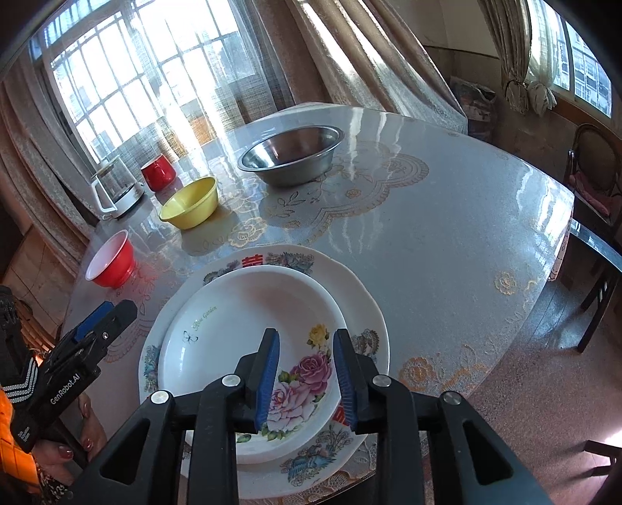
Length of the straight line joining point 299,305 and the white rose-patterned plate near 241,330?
57 mm
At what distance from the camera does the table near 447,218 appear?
235 mm
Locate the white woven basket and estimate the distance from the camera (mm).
no white woven basket visible
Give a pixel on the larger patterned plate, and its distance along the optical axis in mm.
362,303, 155 mm
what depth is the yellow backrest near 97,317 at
not found
